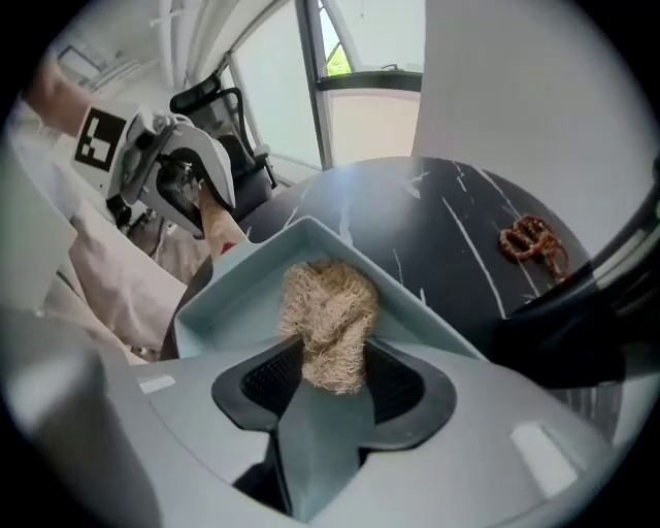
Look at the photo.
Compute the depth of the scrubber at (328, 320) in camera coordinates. I'd say 11.0 cm.
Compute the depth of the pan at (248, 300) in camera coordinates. I'd say 13.7 cm.
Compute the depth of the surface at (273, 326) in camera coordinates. I'd say 12.2 cm.
